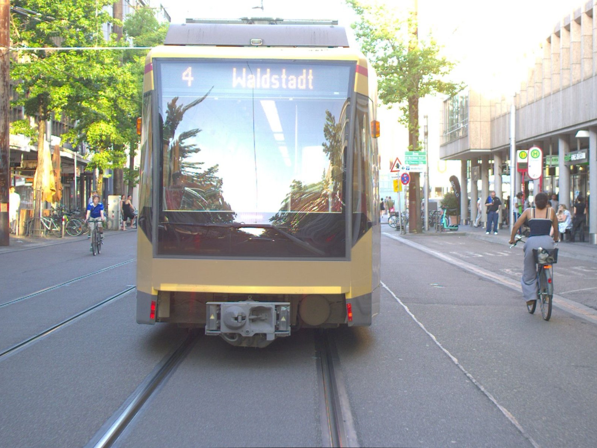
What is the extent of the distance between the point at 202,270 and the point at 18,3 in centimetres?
2879

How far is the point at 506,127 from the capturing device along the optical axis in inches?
2367

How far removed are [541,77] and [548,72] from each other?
5.73ft

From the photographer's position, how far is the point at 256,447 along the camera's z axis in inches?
310

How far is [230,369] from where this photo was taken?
1139cm

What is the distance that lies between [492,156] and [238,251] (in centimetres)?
5874

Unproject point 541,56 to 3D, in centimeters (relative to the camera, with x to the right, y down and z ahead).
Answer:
(980, -670, 5150)

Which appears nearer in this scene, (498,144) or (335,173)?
(335,173)

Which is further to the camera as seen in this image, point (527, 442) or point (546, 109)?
point (546, 109)

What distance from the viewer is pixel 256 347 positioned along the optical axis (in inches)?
458

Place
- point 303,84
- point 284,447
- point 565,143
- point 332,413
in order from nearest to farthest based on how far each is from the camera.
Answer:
point 284,447
point 332,413
point 303,84
point 565,143

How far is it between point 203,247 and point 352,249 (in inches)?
52.8

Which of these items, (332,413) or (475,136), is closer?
(332,413)

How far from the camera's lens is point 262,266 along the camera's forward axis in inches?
444

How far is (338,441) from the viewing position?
8.18 m

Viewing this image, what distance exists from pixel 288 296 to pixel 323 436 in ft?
10.2

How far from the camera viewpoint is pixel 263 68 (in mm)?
12018

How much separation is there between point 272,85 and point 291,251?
1.66 metres

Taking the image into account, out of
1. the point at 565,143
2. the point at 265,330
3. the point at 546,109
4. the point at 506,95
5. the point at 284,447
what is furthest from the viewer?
the point at 506,95

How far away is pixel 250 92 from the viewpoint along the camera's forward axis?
12.0 meters

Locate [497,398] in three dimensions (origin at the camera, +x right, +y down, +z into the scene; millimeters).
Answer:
(1567, 1364, 10055)

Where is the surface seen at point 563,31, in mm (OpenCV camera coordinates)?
(9677, -6977, 46516)

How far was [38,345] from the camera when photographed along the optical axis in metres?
13.4
